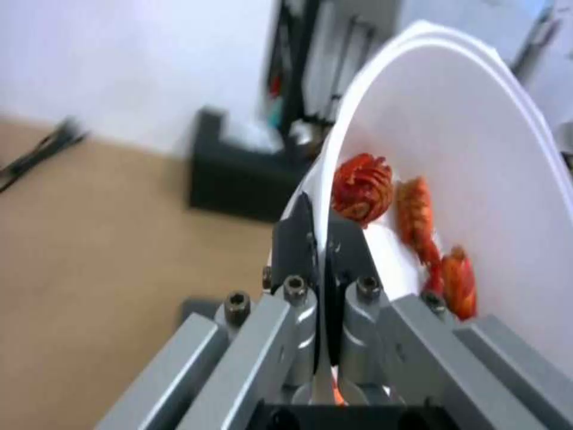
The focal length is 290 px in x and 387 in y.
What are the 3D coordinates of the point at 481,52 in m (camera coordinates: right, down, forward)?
(0.125, -0.078, 0.183)

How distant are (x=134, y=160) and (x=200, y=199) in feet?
0.595

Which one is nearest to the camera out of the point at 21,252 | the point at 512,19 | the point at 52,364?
the point at 52,364

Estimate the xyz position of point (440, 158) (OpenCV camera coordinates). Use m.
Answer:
(0.119, -0.033, 0.223)

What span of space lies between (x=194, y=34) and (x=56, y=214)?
309mm

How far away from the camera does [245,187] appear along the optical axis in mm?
510

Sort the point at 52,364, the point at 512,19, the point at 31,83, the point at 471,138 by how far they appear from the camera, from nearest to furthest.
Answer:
the point at 471,138
the point at 52,364
the point at 31,83
the point at 512,19

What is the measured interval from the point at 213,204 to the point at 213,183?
38 mm

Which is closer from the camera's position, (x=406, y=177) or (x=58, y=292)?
(x=406, y=177)

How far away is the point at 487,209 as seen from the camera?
0.223 meters

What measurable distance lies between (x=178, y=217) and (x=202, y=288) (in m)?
0.132

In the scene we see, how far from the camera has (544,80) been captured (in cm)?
275.9

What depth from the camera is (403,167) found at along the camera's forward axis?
0.228 m

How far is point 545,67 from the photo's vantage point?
270.6 centimetres

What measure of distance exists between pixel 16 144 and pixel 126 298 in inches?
13.83

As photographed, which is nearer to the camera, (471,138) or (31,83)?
(471,138)

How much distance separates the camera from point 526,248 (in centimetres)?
20.9

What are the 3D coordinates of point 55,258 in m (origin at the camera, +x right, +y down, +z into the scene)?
(-0.325, 0.046, 0.404)

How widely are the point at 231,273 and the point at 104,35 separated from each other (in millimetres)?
358

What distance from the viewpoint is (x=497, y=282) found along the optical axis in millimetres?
223

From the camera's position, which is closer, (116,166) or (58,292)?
(58,292)

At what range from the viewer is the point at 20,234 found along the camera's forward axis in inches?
16.19

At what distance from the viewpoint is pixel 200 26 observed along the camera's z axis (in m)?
0.478
